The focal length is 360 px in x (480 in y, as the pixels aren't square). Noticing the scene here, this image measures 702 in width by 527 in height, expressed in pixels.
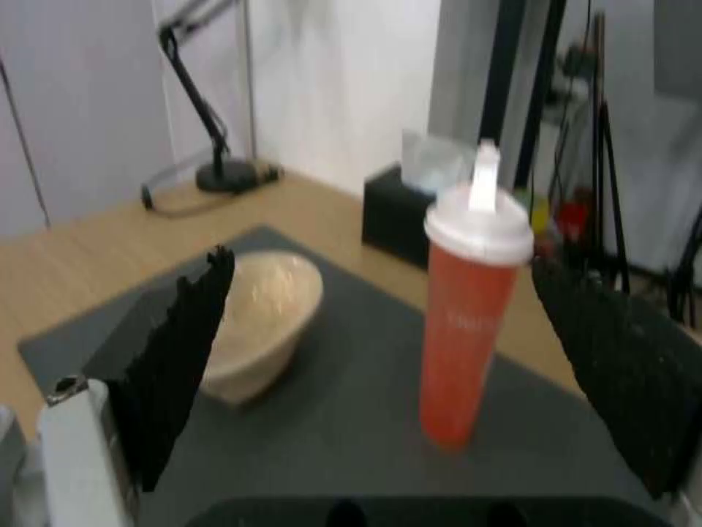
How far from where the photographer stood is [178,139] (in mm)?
1234

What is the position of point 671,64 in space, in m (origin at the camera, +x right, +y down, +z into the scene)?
(1.284, -0.595, 1.413)

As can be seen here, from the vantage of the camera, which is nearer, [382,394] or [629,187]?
[382,394]

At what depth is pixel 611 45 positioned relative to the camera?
2.261 m

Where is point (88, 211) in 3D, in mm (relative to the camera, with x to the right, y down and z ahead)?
(-799, -117, 1064)

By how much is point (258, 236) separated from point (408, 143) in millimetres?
313

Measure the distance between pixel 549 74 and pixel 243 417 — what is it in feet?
4.077

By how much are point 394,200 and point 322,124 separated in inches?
13.72

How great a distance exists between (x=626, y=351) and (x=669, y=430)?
0.015 metres

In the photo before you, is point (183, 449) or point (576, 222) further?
point (576, 222)

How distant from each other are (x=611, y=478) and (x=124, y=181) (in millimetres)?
1326

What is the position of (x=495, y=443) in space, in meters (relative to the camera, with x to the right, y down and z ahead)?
(0.154, 0.147, 0.380)

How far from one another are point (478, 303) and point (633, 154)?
2.788m

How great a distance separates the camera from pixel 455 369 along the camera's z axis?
32.5cm

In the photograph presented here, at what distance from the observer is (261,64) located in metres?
0.959

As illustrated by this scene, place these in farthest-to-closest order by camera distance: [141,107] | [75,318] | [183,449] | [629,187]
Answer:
[629,187]
[141,107]
[75,318]
[183,449]

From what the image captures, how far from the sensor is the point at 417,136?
617mm

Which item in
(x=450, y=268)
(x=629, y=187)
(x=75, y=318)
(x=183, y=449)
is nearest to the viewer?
(x=450, y=268)

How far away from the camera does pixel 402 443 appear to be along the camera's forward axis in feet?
1.231

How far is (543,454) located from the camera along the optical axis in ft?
1.222

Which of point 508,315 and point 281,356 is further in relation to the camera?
point 508,315

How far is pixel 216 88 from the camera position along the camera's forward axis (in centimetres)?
105.3

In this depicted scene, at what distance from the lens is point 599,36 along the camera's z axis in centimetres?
214.8
